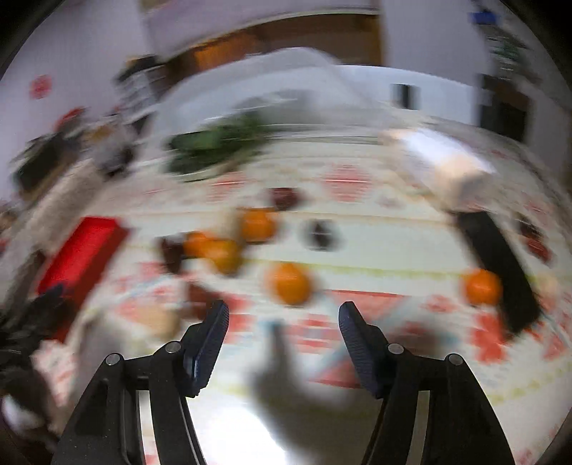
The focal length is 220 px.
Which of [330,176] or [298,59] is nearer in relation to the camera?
[330,176]

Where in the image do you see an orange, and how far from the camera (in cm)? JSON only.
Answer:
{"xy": [290, 283], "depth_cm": 16.0}

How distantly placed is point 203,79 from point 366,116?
1.427 ft

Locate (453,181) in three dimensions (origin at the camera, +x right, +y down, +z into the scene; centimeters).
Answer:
(18.4, -7.0, 17.6)

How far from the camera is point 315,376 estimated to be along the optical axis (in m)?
0.138

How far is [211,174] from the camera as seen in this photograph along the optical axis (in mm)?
353

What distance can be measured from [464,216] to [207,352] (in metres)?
0.272

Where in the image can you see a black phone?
(497,265)

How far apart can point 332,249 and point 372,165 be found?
0.578 ft

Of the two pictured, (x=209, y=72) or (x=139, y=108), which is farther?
(x=139, y=108)

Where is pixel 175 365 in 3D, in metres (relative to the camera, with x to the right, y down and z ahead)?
(-0.038, 0.042, 0.064)

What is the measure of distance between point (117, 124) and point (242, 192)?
5.577ft

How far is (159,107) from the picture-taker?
1.507 feet

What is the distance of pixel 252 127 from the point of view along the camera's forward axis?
1.188 ft

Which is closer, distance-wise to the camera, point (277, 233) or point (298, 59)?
point (277, 233)

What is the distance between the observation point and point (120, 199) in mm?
419

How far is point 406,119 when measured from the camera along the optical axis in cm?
40.1

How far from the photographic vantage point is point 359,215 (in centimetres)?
23.4

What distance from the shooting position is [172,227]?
11.29 inches
